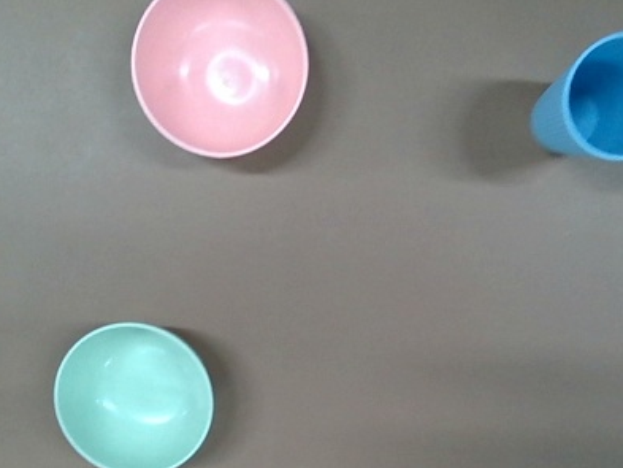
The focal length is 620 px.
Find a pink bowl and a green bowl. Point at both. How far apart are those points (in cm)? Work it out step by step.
Pink bowl: pixel (221, 46), depth ≈ 50.2 cm
Green bowl: pixel (132, 389), depth ≈ 56.7 cm
Gap across the image ≈ 30.2 cm
Depth gap = 56.7 - 50.2 = 6.5 cm
Total distance = sqrt(gap across the image^2 + depth gap^2) = sqrt(30.2^2 + 6.5^2) = 30.9 cm
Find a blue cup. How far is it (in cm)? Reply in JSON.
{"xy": [615, 107], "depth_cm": 48.5}
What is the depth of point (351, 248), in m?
0.54
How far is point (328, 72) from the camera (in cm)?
51.5
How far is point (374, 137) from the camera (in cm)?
52.3
